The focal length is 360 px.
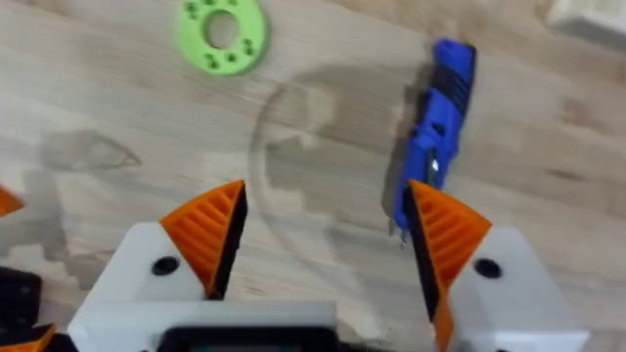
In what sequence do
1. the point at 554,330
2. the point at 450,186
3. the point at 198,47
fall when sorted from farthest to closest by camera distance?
the point at 450,186 > the point at 198,47 > the point at 554,330

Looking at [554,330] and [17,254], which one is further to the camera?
[17,254]

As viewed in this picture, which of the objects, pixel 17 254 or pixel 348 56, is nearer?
pixel 348 56

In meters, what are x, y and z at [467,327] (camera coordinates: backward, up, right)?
(-0.095, -0.042, 0.040)

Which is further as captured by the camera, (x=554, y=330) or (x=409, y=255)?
(x=409, y=255)

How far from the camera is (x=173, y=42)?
370 mm

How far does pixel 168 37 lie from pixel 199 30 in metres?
0.043

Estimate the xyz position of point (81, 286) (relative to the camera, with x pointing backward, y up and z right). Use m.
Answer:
(-0.423, -0.137, -0.279)

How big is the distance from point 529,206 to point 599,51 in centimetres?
18.3

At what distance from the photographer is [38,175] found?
0.394 m

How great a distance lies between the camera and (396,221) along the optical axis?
0.390 m

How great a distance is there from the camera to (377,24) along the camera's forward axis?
14.72 inches

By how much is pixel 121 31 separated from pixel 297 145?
0.215m

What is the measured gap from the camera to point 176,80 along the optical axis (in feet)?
1.240

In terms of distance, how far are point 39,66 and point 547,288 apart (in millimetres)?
467

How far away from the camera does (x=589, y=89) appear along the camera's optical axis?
0.394 metres

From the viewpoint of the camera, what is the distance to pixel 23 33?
1.195 ft

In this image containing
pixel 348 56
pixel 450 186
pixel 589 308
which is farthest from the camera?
pixel 589 308

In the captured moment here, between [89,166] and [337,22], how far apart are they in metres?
0.311

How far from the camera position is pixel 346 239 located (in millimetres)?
420

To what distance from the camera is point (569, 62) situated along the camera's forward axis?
1.271 ft

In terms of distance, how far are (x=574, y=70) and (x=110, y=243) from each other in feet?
1.821

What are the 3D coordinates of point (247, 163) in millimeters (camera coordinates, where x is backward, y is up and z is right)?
(-398, 8, -77)
